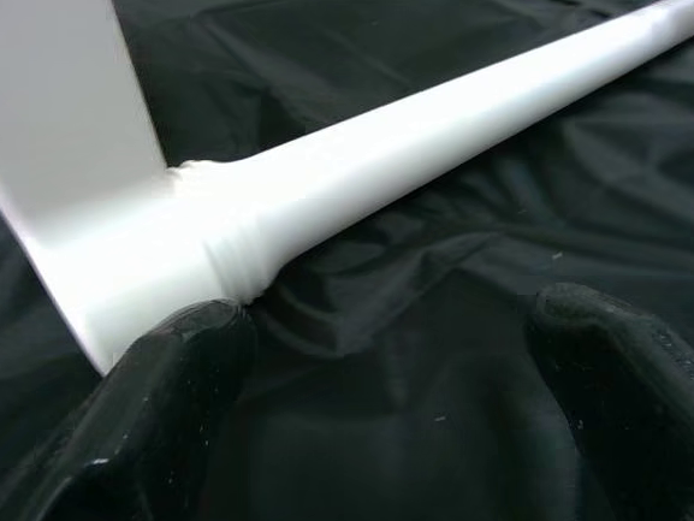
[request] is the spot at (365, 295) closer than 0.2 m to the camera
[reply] yes
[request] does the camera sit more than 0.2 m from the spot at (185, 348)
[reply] no
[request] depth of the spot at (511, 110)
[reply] Approximately 0.169 m.
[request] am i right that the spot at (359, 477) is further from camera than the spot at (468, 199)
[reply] no
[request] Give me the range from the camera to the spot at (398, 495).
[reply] That's 0.102 m.
